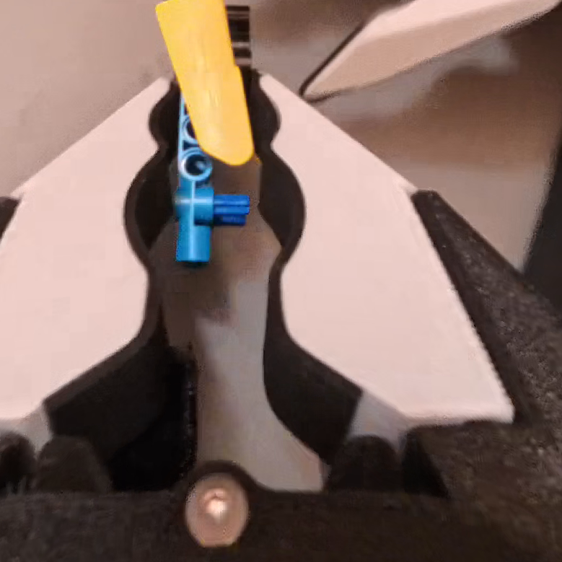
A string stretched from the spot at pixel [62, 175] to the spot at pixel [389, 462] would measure 65 mm.
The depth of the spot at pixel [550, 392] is 74 mm.
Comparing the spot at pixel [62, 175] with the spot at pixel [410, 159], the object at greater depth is the spot at pixel [410, 159].
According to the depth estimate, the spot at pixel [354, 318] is 79 mm from the camera.
